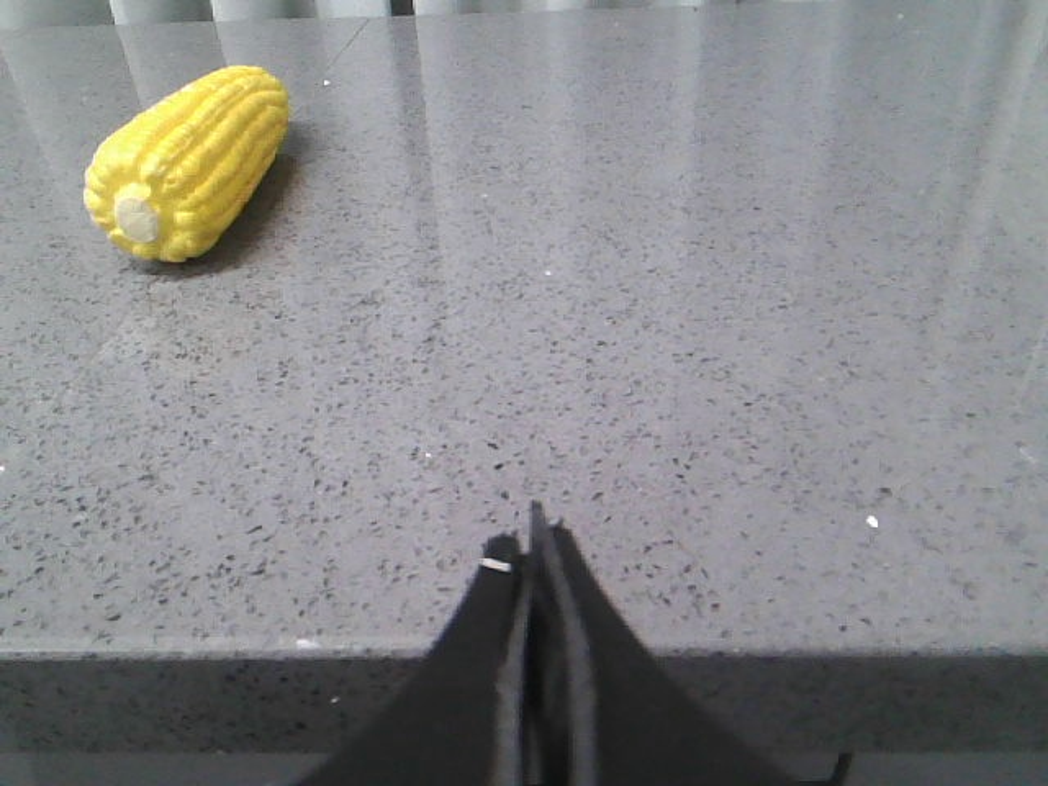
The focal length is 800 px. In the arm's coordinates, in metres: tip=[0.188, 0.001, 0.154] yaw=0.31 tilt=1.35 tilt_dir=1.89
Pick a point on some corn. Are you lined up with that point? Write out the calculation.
Corn: pixel (169, 180)
Spot straight below the gripper: (557, 785)
Offset right in the image ≈ -0.127 m
Offset up in the image ≈ 0.198 m
Image right, in the arm's axes = (cos(yaw), sin(yaw)) = (cos(0.31), sin(0.31)) = (0.952, 0.305)
Image up, in the arm's axes = (-sin(yaw), cos(yaw)) = (-0.305, 0.952)
Move = offset right × image right + offset up × image up = -0.127 × (0.952, 0.305) + 0.198 × (-0.305, 0.952) = (-0.181, 0.150) m
New position = tip + move = (0.188, 0.001) + (-0.181, 0.150) = (0.007, 0.151) m
Distance to move = √((-0.181)² + 0.150²) = 0.235 m
Lined up (within 0.02 m)? 0.235 ≥ 0.02, so no
